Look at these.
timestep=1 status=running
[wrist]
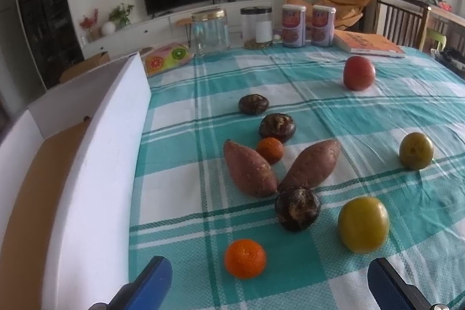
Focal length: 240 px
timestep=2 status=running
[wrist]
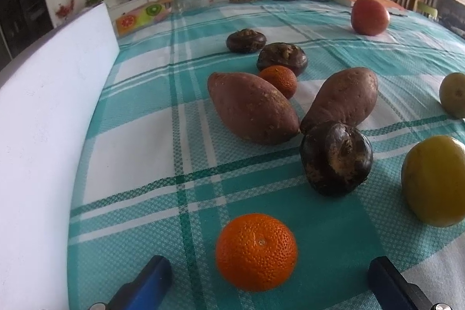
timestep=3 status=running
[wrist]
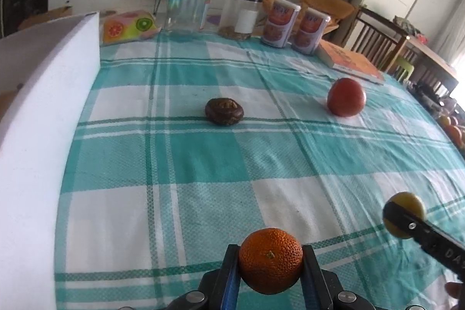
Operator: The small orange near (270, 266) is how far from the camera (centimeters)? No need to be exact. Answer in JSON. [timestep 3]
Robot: {"estimate_cm": 10}
